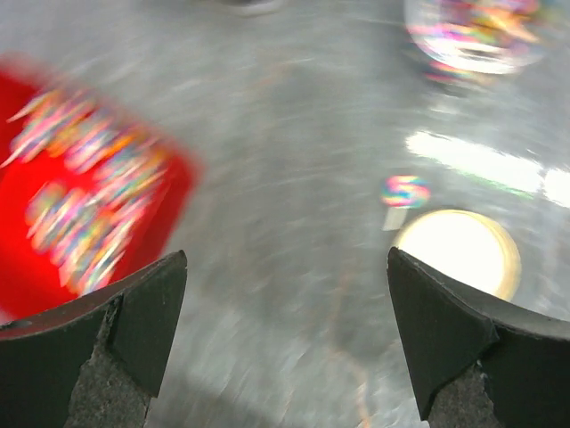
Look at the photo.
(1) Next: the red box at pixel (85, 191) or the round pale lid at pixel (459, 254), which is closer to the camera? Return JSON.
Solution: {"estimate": "round pale lid"}
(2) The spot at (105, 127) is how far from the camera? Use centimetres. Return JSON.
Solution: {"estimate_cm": 31.9}
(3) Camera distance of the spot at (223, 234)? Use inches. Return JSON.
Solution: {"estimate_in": 11.8}
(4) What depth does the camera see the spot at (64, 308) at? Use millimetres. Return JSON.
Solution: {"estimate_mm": 87}
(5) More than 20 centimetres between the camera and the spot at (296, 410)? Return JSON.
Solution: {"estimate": true}
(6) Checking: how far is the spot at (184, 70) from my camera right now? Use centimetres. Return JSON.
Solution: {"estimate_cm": 30.6}
